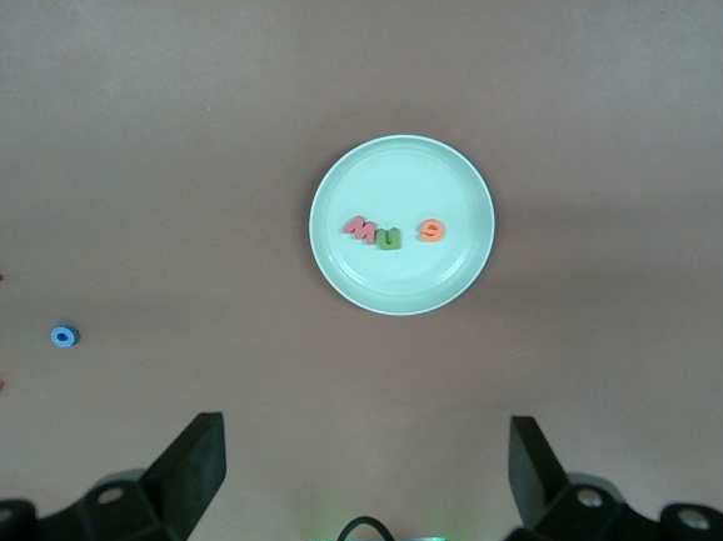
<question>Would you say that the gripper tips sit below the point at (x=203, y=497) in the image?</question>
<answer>No</answer>
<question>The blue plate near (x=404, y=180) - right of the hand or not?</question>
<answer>Yes</answer>
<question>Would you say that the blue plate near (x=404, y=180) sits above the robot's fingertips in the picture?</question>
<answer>Yes</answer>
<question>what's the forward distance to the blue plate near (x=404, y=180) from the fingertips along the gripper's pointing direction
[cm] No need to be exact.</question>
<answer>37 centimeters</answer>
